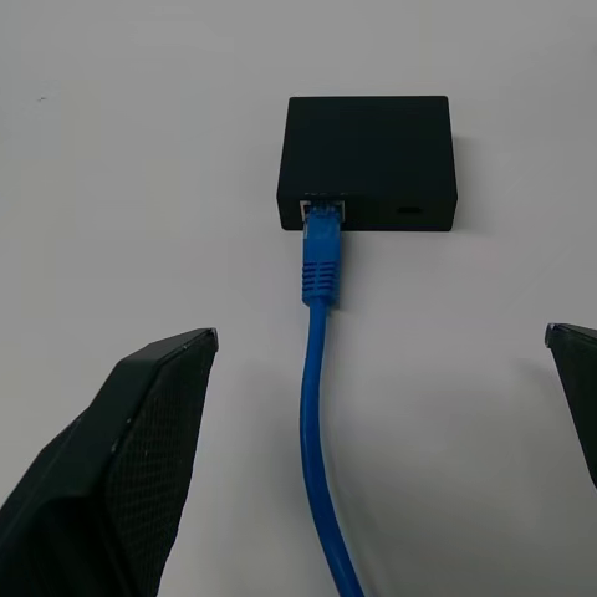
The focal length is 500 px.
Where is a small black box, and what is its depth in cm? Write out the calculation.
Location: (373, 156)
Opposite edges: (281, 163), (453, 163)
Apparent size = 453 - 281 = 172 px
Actual size ≈ 5.1 cm
Distance = focal length × actual size / apparent size = 500 × 5.1 / 172 = 14.8 cm
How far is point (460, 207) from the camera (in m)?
0.158
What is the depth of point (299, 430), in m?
0.122
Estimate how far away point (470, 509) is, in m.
0.112
